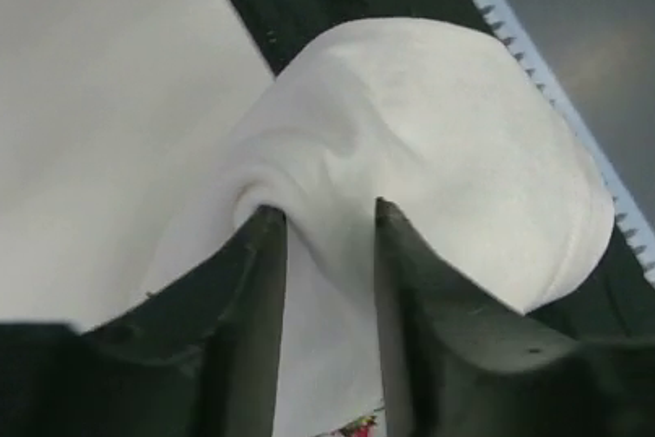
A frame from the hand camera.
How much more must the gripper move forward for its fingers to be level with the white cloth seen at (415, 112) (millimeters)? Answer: ~33 millimetres.
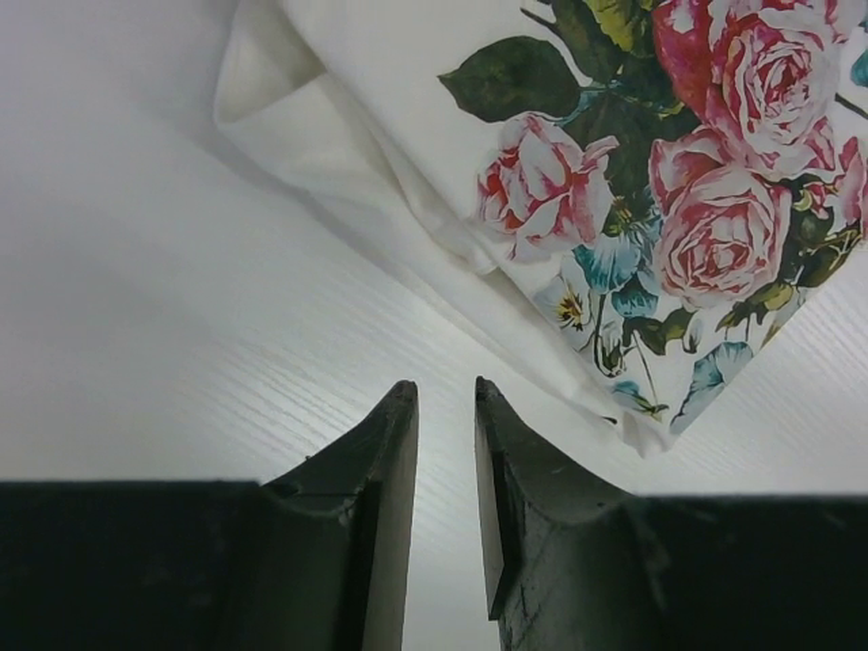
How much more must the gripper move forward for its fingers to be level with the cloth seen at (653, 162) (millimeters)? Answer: ~97 millimetres.
